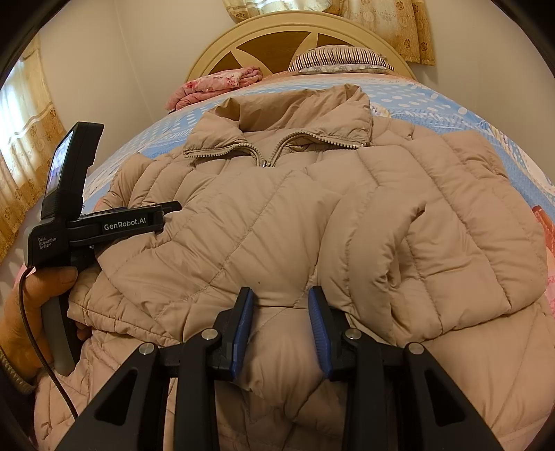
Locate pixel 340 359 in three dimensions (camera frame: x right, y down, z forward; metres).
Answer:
(0.022, 0.045, 0.067)

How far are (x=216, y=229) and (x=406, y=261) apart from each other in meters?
0.116

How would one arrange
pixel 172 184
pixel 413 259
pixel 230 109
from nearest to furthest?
pixel 413 259 < pixel 172 184 < pixel 230 109

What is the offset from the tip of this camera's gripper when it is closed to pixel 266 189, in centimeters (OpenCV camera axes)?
(-1.0, -7.1, 1.7)

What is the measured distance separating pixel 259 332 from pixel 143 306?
2.87 inches

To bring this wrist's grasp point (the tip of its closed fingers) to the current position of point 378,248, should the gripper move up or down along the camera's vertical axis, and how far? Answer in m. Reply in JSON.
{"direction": "up", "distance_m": 0.032}

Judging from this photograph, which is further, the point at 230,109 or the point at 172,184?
the point at 230,109

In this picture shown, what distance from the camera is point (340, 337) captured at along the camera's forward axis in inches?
3.01

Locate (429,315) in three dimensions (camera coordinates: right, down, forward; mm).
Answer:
(74, 38, 80)

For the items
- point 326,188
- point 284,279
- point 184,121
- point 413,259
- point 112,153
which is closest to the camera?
point 413,259

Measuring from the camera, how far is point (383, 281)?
0.084 m

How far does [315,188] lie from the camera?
0.455 feet

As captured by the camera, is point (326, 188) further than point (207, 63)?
No

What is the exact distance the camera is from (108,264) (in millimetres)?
117

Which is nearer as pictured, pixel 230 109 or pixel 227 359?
pixel 227 359

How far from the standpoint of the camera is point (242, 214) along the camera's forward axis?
13.8 centimetres

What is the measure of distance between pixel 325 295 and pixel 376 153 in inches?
4.83

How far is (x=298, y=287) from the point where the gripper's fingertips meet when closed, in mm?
14

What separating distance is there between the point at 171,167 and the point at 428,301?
287 mm

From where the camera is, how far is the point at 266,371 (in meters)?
0.082

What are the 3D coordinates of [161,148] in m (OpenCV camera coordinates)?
(-0.296, -0.225, 0.440)

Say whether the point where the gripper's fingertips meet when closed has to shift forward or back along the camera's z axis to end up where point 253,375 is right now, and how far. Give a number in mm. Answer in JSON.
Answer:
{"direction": "back", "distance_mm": 48}

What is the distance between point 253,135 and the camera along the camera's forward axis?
298 mm

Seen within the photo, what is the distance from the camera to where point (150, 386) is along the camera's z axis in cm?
4.9

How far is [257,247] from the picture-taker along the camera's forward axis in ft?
0.413

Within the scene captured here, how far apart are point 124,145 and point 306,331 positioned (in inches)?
47.51

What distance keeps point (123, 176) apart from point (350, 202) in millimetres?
300
